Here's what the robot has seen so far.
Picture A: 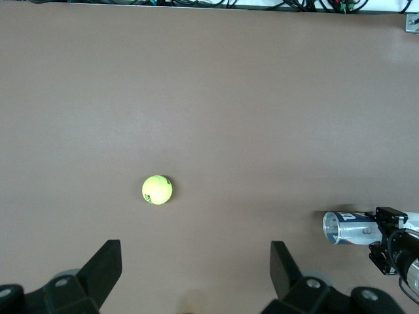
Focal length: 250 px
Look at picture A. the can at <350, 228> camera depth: 52.6cm
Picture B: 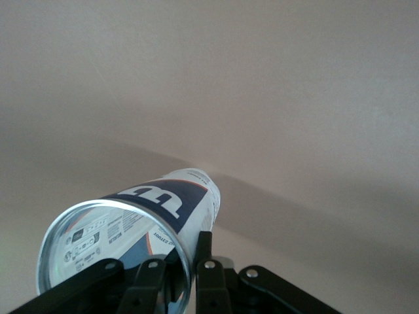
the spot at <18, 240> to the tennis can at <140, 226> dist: 34.6cm
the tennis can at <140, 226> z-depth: 21.4cm
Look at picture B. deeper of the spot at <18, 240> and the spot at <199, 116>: The spot at <18, 240>
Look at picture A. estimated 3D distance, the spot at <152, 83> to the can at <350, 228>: 55.2cm
